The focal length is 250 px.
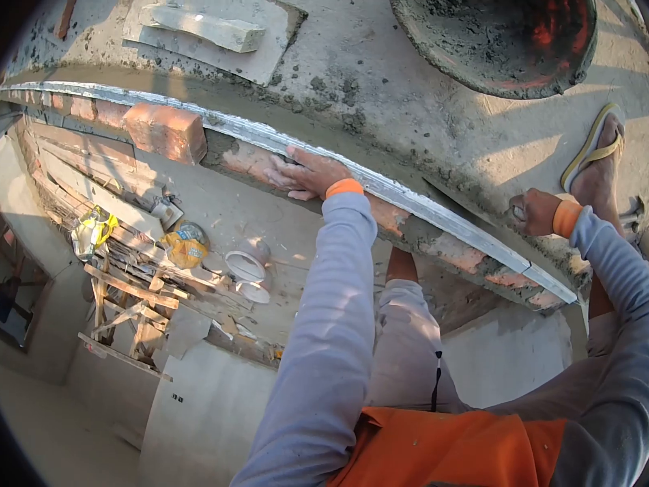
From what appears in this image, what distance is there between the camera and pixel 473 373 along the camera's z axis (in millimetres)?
830

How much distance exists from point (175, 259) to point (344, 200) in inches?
47.56

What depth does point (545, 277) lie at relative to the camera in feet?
1.46

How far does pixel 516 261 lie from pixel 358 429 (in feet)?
1.53

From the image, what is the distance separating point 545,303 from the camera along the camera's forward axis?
0.54 metres

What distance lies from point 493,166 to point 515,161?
52 mm

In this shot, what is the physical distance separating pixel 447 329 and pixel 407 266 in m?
0.61

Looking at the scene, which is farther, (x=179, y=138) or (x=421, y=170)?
(x=421, y=170)

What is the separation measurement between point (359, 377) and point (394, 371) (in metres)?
0.33

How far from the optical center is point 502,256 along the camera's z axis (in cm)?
42.9

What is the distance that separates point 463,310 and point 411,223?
937mm

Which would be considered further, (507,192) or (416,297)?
(416,297)

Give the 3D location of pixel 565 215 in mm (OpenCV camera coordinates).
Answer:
(361, -44, 241)

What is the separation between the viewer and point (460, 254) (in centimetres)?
49.2

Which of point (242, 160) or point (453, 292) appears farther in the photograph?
point (453, 292)

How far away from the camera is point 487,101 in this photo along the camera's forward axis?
12.05 inches

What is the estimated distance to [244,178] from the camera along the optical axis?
18.60 inches

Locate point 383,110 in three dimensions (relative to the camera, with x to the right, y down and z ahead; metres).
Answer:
(0.098, -0.233, 0.381)

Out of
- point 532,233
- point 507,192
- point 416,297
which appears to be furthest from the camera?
point 416,297

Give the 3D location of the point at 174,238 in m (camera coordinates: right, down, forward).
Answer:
(-0.830, -0.027, 1.195)

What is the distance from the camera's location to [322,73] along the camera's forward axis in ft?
1.17

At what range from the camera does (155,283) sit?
1677 mm

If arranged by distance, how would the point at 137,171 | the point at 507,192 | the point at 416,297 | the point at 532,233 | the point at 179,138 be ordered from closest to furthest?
the point at 532,233
the point at 179,138
the point at 507,192
the point at 416,297
the point at 137,171
